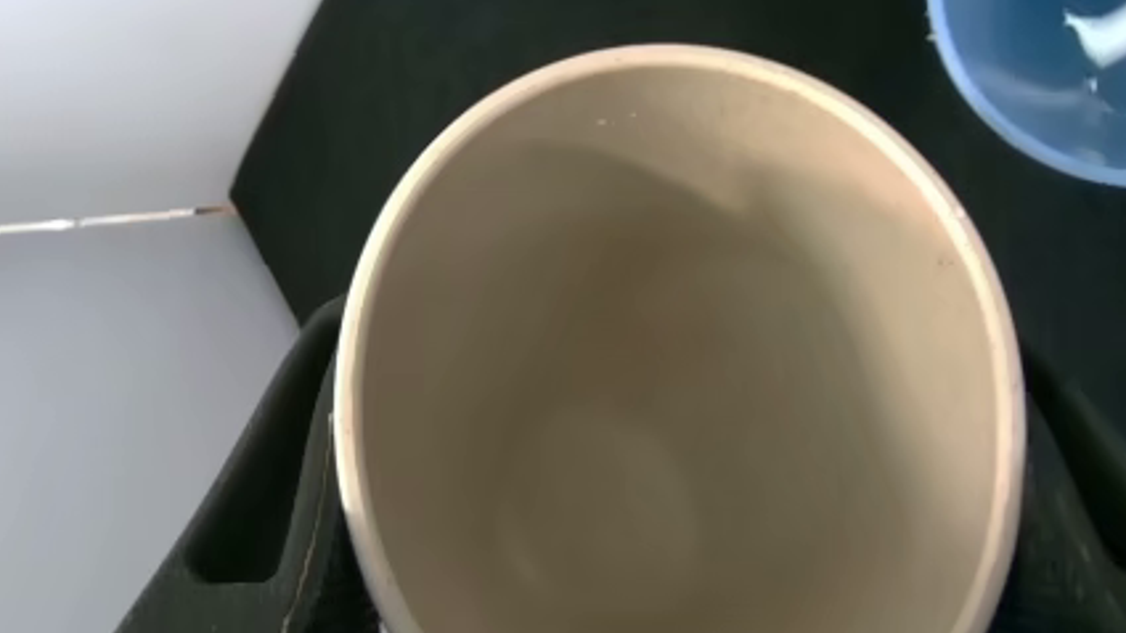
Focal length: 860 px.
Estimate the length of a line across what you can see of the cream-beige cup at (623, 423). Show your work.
Physical size ~ 6.6 cm
Edge pixels: (335, 423), (1023, 423)
Apparent size = 1023 - 335 = 688 px
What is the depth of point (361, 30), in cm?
41.2
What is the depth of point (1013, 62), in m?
0.17
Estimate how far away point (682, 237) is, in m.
0.12
